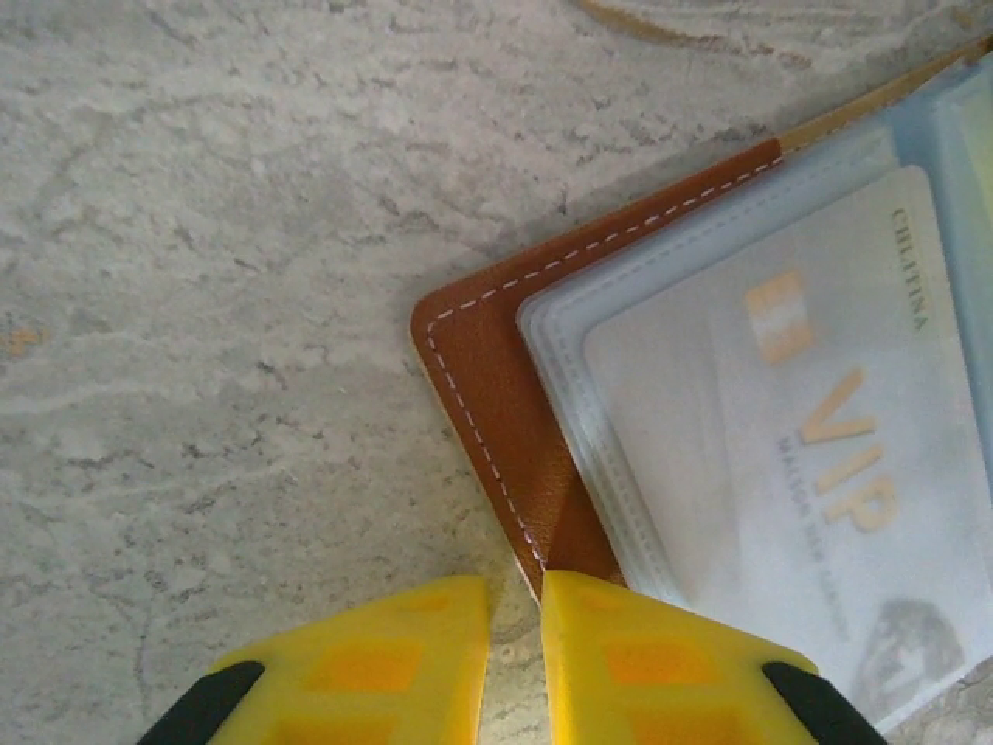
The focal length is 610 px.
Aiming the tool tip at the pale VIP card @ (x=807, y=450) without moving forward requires 0.042 m to the right and 0.024 m up.
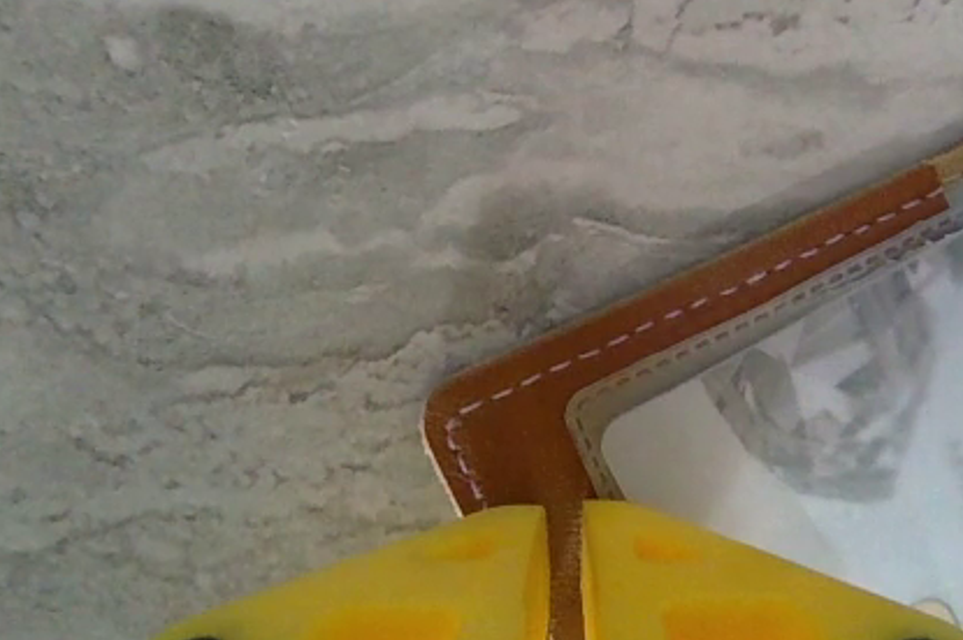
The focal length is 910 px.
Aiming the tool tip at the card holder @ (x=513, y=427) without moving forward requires 0.005 m to the left and 0.014 m up.
